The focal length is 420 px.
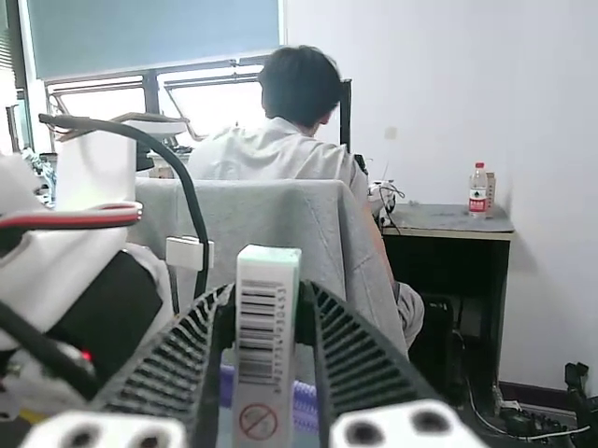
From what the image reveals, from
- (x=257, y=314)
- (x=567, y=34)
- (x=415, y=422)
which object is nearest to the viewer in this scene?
(x=415, y=422)

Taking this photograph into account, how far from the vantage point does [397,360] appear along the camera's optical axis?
0.095 meters

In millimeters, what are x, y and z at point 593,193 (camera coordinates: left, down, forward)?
(-986, -91, 1393)

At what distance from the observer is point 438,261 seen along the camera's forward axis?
159.1cm

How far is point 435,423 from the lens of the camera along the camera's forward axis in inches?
3.02

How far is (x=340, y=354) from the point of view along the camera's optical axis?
97mm

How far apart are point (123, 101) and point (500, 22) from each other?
1.770 m

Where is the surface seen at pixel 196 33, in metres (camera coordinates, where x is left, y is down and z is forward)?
(0.453, -0.884, 1.998)

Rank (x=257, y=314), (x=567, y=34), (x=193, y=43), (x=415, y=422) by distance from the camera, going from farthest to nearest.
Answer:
(x=193, y=43) > (x=567, y=34) > (x=257, y=314) > (x=415, y=422)

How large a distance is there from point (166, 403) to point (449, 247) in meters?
1.603

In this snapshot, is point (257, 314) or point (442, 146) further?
point (442, 146)

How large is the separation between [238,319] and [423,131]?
5.608 ft

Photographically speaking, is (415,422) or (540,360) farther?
(540,360)

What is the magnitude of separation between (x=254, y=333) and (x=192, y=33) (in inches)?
84.46

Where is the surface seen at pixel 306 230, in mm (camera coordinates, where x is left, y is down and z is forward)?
(-20, 13, 615)

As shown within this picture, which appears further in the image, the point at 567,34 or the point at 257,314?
the point at 567,34

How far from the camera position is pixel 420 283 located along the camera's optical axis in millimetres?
1633

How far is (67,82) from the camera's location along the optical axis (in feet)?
7.700

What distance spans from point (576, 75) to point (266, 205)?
50.48 inches

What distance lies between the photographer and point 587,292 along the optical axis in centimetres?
145.6

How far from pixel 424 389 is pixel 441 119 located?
5.670 feet

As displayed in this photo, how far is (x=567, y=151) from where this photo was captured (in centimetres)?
141.2

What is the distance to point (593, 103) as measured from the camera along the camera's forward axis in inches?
52.99
